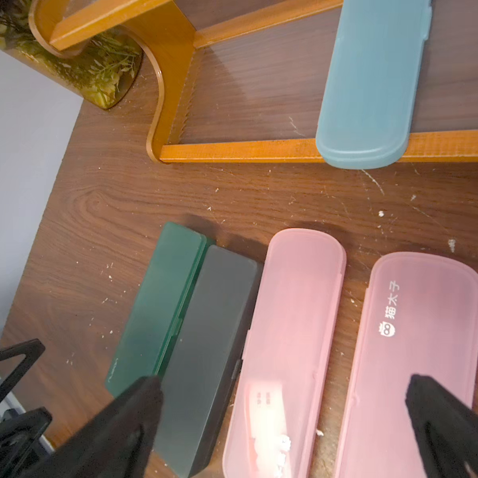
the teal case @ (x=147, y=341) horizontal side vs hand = Left
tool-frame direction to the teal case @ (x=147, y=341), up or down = Down
